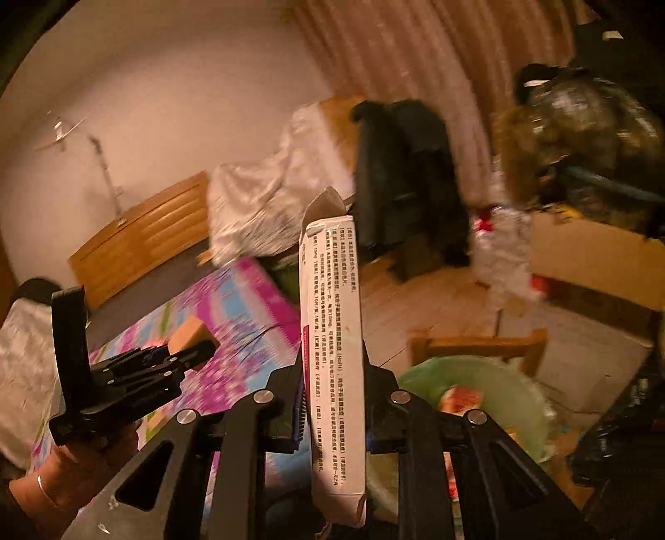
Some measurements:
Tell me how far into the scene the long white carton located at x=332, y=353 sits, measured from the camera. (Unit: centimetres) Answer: Estimated at 8.4 centimetres.
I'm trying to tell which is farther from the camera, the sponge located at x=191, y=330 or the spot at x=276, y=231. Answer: It would be the spot at x=276, y=231.
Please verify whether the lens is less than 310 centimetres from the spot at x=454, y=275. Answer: yes
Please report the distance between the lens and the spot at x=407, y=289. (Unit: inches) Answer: About 56.8 inches from the camera.
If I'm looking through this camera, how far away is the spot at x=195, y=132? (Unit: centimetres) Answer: Estimated at 157.4 centimetres.
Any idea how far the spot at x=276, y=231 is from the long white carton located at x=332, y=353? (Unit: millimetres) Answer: Around 1352 millimetres.
